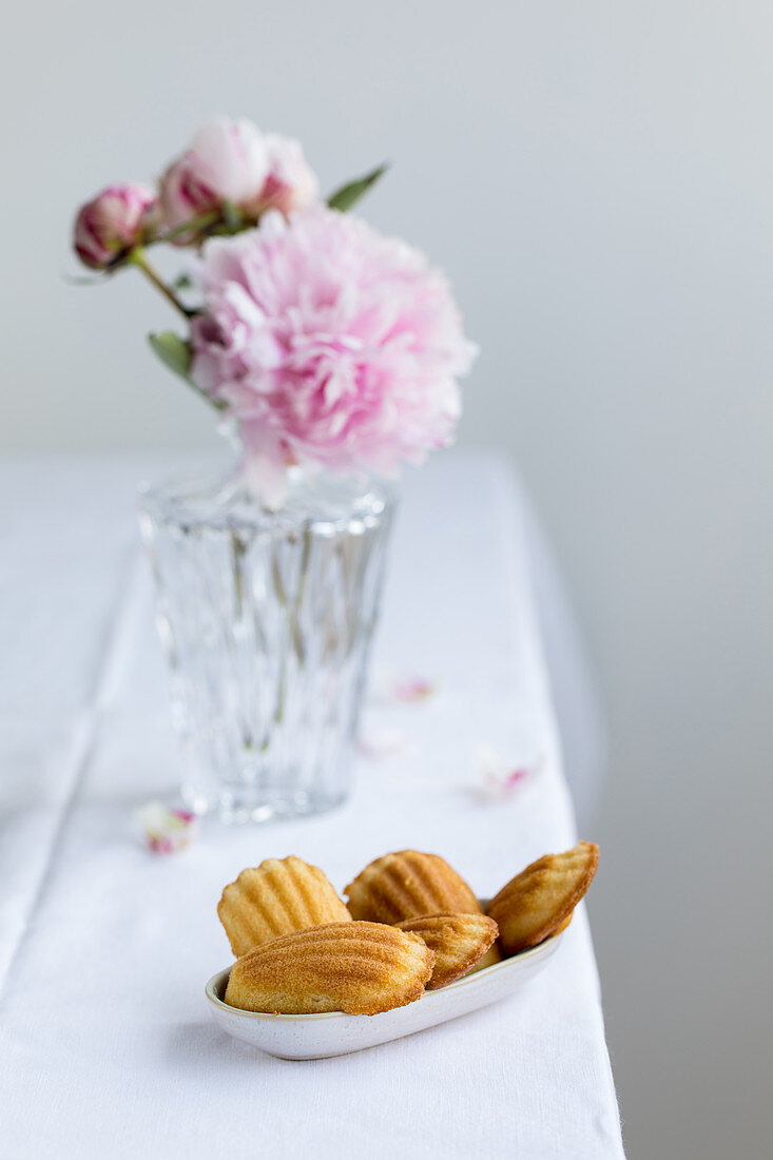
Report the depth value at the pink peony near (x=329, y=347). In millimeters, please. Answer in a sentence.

From where the picture was taken, the pink peony near (x=329, y=347) is about 743 mm away.

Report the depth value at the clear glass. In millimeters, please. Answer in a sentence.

From where the picture was taken, the clear glass is about 851 mm away.

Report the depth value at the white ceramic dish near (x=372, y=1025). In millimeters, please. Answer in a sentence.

From where the picture was taken, the white ceramic dish near (x=372, y=1025) is about 632 mm away.

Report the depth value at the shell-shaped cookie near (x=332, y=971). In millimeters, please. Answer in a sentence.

From where the picture was taken, the shell-shaped cookie near (x=332, y=971) is about 626 mm away.

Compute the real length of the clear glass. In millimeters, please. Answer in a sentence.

The object referred to as the clear glass is roughly 159 mm long.

